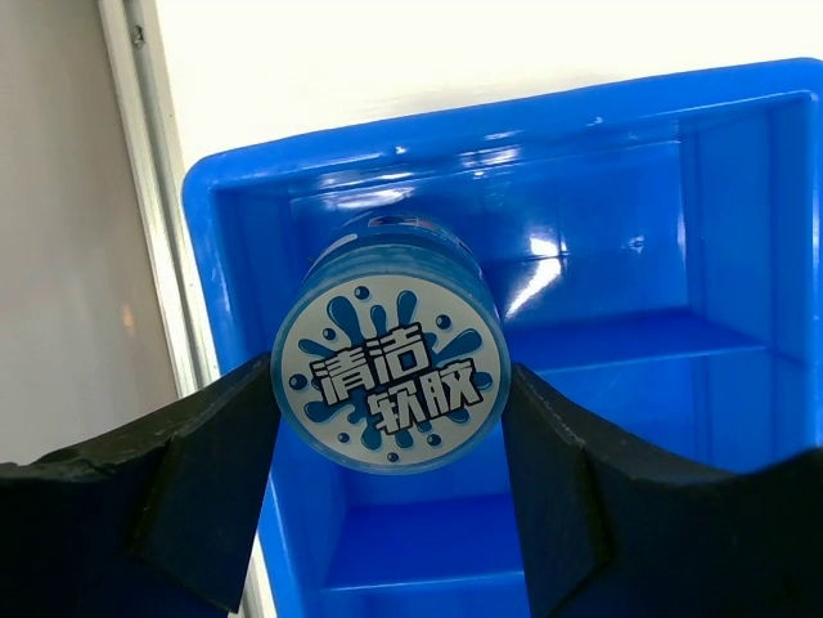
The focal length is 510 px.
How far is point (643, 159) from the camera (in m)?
0.226
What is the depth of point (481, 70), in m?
0.225
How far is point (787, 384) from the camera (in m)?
0.169
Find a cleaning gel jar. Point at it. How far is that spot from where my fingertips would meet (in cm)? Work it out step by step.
Where the fingertips would meet: pixel (390, 370), depth ~ 14.9 cm
Cleaning gel jar: pixel (392, 372), depth ~ 12.9 cm
Ahead = object depth - fingertip depth = 12.9 - 14.9 = -2.0 cm
Right of the fingertips ~ 0.1 cm
Down from the fingertips ~ -0.2 cm
Distance = sqrt(ahead**2 + right**2 + down**2) = sqrt((-2.0)**2 + 0.1**2 + (-0.2)**2) = 2.0 cm
